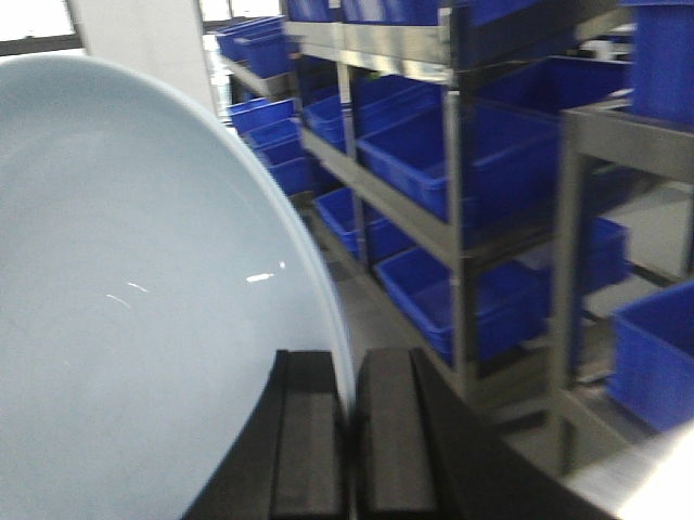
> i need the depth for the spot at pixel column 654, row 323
96 cm, roughly.
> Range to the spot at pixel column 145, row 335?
15 cm, roughly.
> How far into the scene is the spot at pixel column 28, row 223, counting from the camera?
That's 15 cm.
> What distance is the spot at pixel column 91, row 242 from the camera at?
Approximately 15 cm.
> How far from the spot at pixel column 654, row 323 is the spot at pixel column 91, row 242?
Best guess: 103 cm.
